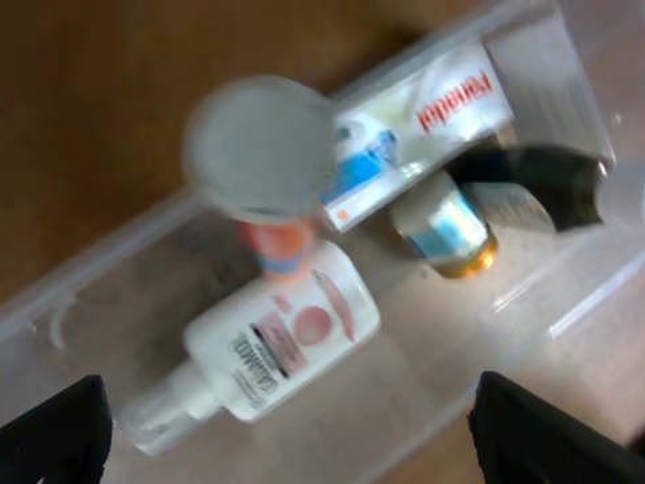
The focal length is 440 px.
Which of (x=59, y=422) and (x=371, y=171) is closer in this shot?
(x=59, y=422)

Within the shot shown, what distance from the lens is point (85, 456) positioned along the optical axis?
82 mm

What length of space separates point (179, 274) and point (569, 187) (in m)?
0.200

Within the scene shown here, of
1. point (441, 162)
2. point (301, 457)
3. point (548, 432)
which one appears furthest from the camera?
point (301, 457)

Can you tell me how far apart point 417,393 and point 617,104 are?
0.813ft

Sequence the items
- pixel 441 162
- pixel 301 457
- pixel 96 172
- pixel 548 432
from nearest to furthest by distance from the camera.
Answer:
1. pixel 548 432
2. pixel 96 172
3. pixel 441 162
4. pixel 301 457

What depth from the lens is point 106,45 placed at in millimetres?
210

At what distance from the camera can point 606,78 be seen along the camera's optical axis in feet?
1.027

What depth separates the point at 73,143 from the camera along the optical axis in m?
0.211

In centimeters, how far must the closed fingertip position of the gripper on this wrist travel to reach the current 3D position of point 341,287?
13.9

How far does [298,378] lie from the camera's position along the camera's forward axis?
0.234 m

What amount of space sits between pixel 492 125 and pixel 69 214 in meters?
0.231

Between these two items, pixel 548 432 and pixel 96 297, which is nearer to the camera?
pixel 548 432

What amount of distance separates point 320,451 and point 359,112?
210 millimetres

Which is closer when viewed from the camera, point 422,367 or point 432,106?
point 432,106

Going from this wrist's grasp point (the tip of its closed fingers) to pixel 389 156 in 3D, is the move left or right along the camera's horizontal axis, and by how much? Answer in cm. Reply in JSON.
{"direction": "right", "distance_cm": 4.1}

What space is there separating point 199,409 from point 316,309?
7.8cm

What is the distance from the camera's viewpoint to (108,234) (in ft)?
0.729

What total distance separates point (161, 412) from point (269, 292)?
0.271 ft

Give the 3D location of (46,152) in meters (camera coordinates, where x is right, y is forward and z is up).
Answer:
(-0.137, 0.208, 0.044)

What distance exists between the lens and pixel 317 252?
0.232m

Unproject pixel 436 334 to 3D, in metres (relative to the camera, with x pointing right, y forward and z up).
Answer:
(0.076, 0.297, -0.062)

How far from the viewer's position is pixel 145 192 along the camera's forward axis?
0.225 metres

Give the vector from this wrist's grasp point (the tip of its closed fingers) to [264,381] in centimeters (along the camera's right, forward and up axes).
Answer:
(-2.4, 12.9, -3.8)

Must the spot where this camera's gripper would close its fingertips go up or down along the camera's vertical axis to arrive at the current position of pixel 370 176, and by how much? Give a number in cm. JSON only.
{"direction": "up", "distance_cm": 6.8}

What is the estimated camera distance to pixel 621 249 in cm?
34.0

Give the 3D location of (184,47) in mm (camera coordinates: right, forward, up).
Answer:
(-72, 222, 101)
